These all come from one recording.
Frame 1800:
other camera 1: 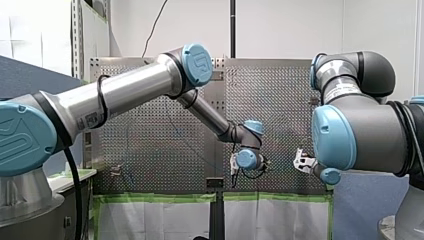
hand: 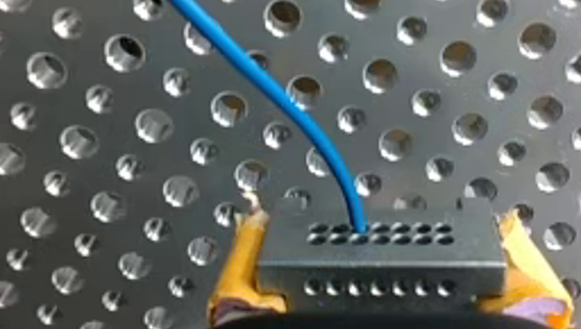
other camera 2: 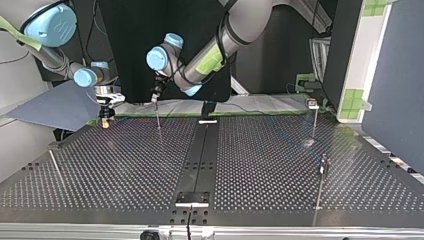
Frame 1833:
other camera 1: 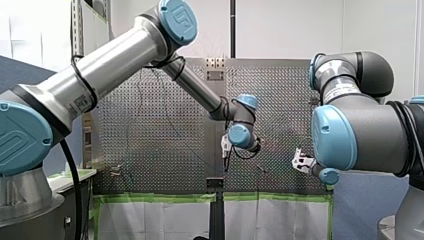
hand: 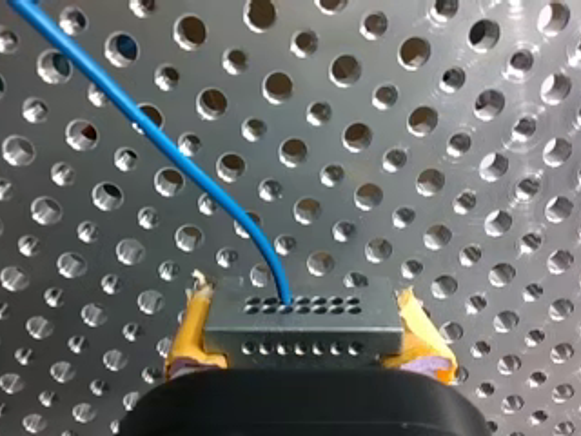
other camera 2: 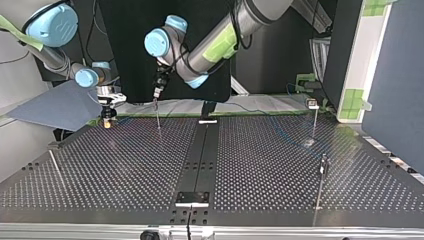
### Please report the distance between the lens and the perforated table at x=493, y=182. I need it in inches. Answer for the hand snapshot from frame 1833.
around 7.0 inches

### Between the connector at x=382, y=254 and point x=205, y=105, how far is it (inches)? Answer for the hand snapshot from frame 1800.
around 3.3 inches

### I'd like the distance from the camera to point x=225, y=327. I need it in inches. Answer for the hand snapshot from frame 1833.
around 4.4 inches

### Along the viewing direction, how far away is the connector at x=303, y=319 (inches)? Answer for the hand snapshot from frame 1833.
around 4.4 inches

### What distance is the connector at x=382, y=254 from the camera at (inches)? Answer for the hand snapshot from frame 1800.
around 4.3 inches

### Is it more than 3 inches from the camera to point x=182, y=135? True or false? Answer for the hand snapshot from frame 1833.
true

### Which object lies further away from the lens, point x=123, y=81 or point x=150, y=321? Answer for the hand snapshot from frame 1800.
point x=150, y=321

